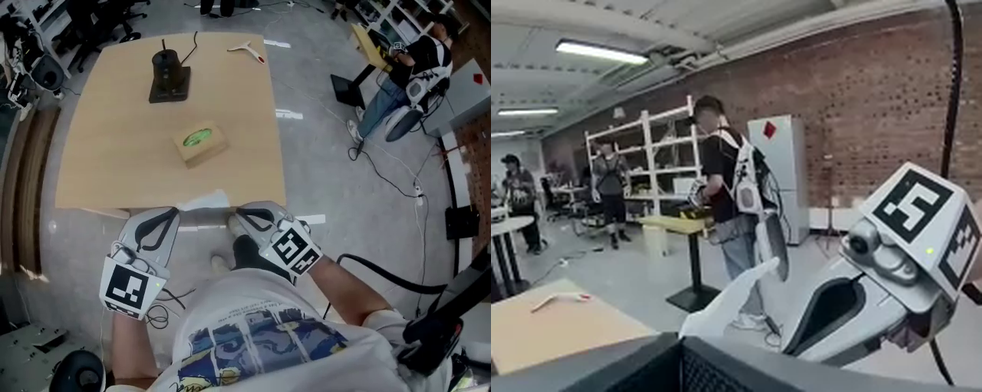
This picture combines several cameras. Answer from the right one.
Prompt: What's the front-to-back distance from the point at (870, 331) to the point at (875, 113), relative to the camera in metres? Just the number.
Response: 3.05

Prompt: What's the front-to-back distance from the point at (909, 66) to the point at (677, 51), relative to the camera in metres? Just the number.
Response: 1.01

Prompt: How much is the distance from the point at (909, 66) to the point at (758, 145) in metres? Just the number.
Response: 2.01

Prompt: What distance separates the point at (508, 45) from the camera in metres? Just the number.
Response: 2.51

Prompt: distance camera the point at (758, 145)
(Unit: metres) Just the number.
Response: 3.38

